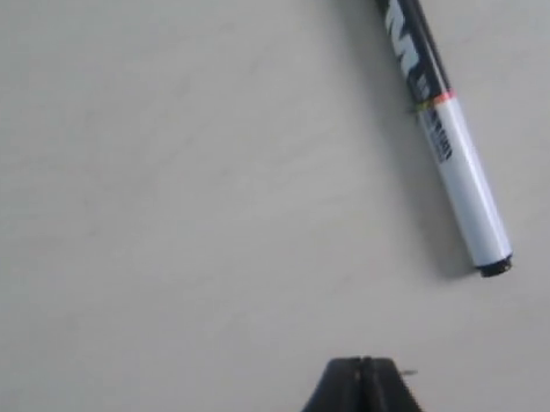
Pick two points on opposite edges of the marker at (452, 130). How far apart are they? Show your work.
Real size ≈ 1.6 cm
Endpoints: (428, 139), (467, 125)
Apparent size = √((467 - 428)² + (139 - 125)²) = 41 px
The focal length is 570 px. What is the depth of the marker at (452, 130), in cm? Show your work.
Distance from the camera = focal length · real size / apparent size = 570 · 1.6 / 41 = 22.2 cm
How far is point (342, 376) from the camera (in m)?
0.105
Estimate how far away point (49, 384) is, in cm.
22.6
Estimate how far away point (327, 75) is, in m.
0.223
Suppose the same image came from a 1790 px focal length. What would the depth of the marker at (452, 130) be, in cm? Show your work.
Distance from the camera = focal length · real size / apparent size = 1790 · 1.6 / 41 = 69.9 cm
